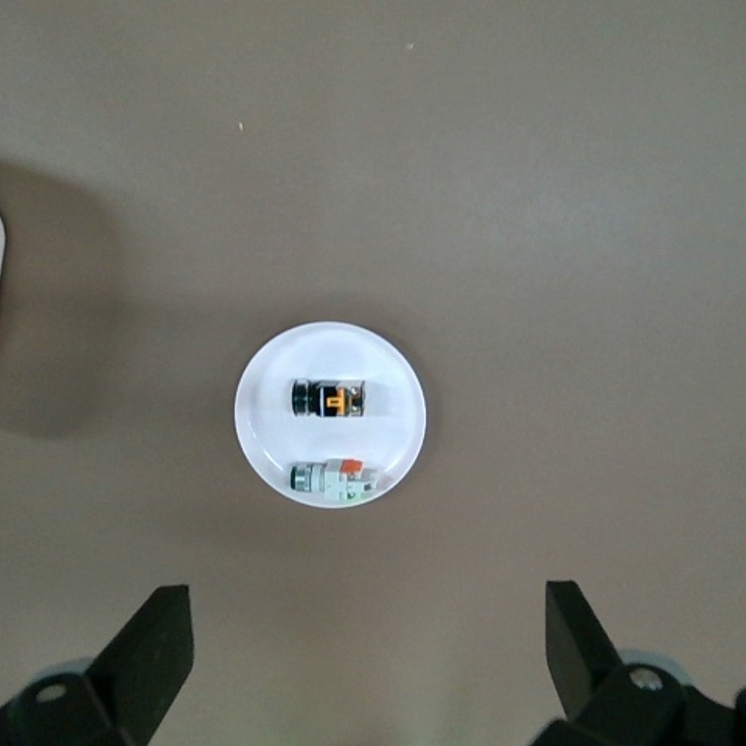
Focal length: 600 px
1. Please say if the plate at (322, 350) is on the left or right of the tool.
Looks like left.
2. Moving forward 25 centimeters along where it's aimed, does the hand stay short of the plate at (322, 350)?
yes
